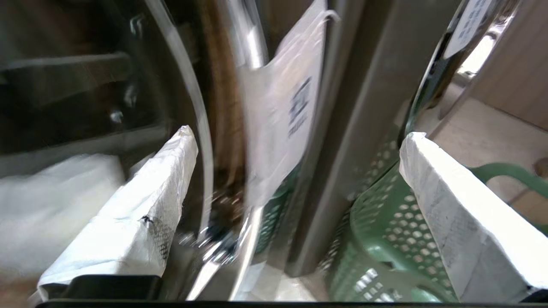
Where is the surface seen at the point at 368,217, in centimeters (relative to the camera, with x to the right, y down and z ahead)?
(22.5, 13.9, 65.1)

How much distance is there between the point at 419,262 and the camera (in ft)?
2.033

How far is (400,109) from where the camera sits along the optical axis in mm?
372

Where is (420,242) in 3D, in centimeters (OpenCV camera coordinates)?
(32.0, 18.4, 60.1)

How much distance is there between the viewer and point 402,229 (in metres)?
0.619

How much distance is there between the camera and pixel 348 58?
0.250m

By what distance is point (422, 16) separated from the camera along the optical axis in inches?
10.23

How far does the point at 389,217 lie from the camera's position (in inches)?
24.66

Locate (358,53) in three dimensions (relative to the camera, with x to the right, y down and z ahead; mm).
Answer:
(77, -93, 249)

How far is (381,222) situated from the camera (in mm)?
645

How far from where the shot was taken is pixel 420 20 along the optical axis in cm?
26.1

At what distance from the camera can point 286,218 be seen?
1.365 feet
